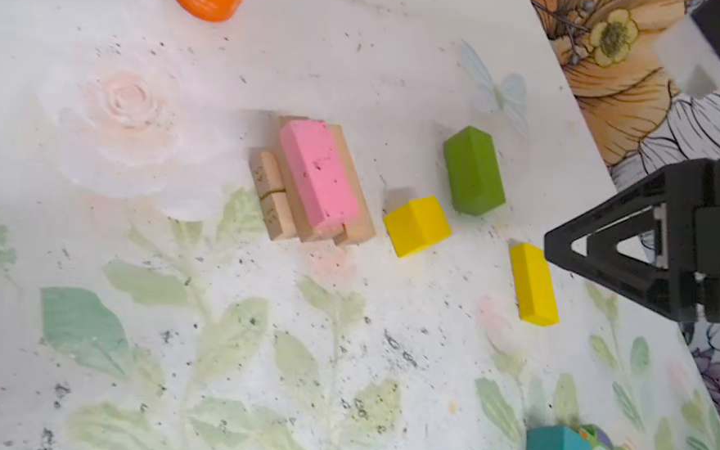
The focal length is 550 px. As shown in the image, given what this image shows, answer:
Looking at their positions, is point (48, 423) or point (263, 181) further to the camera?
point (263, 181)

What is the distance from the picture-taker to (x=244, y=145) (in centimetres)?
35.0

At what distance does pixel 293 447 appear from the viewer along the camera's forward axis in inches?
11.63

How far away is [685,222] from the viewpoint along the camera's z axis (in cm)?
26.4

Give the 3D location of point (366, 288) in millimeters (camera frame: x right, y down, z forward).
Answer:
(1, 39, 373)

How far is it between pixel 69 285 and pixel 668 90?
709 mm

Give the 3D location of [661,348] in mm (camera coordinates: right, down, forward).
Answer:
(299, 117, 607)

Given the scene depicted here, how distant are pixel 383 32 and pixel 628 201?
0.280m

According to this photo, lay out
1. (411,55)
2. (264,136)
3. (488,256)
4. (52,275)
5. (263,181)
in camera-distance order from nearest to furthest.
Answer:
1. (52,275)
2. (263,181)
3. (264,136)
4. (488,256)
5. (411,55)

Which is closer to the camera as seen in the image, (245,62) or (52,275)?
(52,275)

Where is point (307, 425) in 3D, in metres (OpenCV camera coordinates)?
(-0.032, 0.104, 0.306)

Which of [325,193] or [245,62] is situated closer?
[325,193]

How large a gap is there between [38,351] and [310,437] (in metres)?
0.149

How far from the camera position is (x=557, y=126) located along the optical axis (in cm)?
65.2

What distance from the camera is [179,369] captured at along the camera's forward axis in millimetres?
269

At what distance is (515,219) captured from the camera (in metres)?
0.525

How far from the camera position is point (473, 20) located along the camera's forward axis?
0.621m

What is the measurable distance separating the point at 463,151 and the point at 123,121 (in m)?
0.279

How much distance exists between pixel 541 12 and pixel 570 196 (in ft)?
1.087

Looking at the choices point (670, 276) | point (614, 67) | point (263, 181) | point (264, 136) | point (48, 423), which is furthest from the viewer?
point (614, 67)

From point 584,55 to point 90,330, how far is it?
2.390ft

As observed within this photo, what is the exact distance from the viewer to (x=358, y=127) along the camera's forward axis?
43.2 cm

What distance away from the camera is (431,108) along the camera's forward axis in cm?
50.6
